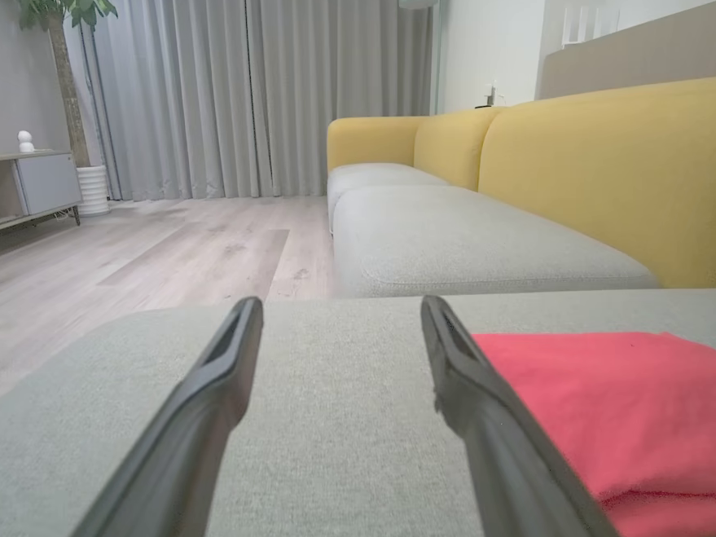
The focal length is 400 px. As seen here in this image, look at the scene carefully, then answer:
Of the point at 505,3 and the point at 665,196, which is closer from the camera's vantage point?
the point at 665,196

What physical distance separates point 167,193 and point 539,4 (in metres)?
3.246

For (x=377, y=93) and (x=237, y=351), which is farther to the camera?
(x=377, y=93)

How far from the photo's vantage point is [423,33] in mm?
3464

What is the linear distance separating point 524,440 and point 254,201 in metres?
3.616

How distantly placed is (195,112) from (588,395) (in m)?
3.889

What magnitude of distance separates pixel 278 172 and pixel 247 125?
48.9 centimetres

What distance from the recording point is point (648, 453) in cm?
21.4

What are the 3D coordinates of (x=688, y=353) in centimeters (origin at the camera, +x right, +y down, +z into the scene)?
(23.1, 5.9, 27.7)

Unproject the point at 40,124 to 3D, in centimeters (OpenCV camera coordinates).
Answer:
(-225.4, -102.9, 267.9)

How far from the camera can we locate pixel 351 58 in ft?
11.379

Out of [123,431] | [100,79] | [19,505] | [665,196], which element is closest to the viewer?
[19,505]

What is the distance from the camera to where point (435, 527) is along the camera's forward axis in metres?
0.204

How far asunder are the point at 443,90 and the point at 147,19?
2.518 meters

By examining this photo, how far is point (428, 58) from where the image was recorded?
3.528 meters

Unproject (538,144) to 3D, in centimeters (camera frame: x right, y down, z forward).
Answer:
(54.2, -37.3, 121.9)

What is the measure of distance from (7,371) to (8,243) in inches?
68.13

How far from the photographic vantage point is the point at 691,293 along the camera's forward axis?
504mm

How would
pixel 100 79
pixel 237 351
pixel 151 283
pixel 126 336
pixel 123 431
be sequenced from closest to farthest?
1. pixel 237 351
2. pixel 123 431
3. pixel 126 336
4. pixel 151 283
5. pixel 100 79

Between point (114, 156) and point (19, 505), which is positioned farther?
point (114, 156)

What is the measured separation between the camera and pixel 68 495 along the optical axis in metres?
0.221

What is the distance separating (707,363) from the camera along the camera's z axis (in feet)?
0.879

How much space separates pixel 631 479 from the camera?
202 mm
